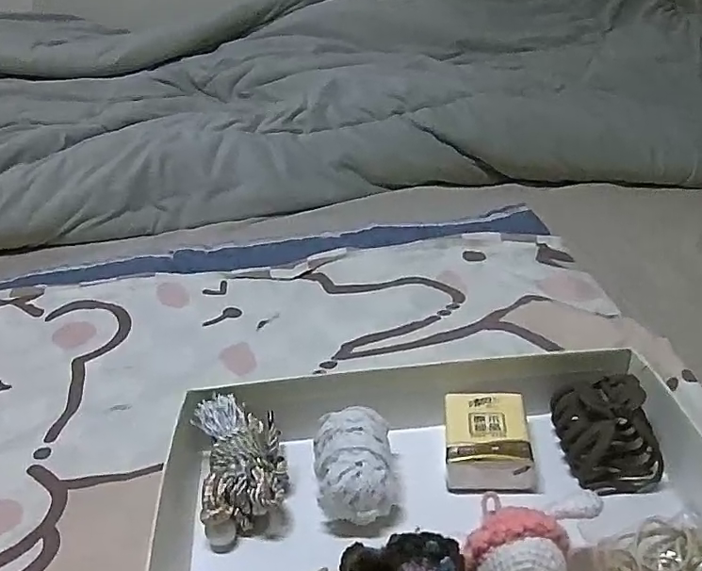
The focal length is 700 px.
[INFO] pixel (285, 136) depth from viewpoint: 0.904 m
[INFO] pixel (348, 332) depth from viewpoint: 0.602 m
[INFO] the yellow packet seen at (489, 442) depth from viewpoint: 0.418 m
